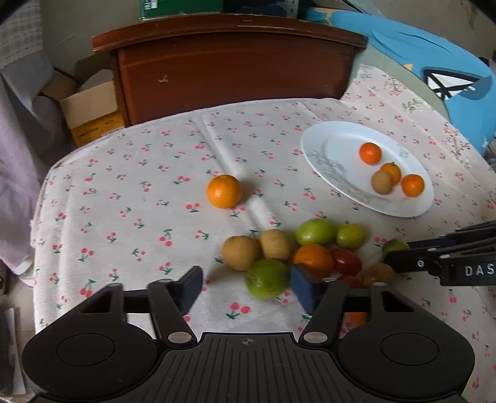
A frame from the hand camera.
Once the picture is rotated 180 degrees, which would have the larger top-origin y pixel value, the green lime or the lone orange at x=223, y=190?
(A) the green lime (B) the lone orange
B
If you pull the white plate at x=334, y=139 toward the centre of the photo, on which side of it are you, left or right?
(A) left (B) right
A
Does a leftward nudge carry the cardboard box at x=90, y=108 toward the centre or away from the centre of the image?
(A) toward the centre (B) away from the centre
B
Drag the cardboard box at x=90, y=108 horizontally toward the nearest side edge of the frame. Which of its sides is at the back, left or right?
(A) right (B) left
A
